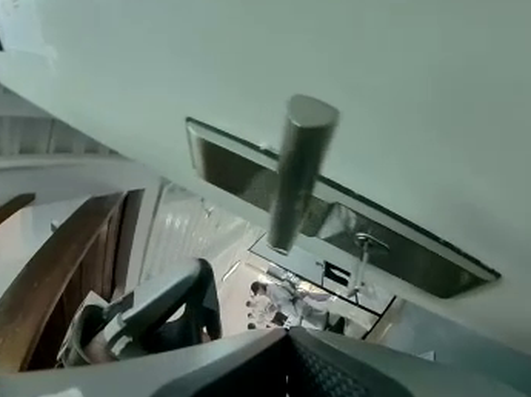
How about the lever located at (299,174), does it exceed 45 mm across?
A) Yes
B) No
B

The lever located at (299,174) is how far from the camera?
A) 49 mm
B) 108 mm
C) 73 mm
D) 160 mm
B

